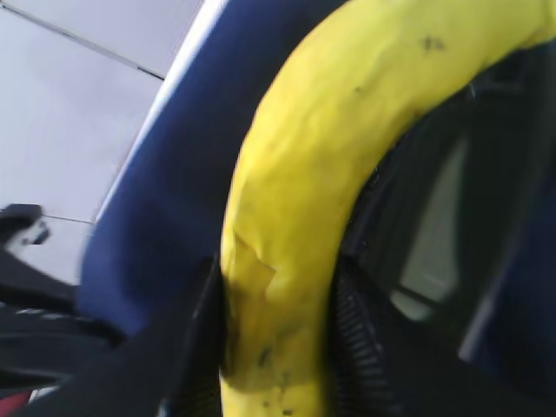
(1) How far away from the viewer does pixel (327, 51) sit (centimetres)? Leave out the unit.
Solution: 9.3
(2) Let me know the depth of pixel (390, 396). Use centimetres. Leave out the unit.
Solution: 6.3
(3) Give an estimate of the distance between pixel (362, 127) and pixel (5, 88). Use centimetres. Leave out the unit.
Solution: 92.2
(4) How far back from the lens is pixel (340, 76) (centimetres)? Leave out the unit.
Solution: 9.0
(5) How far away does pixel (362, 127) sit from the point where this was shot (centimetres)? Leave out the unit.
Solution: 9.2
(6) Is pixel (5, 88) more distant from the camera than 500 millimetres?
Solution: Yes
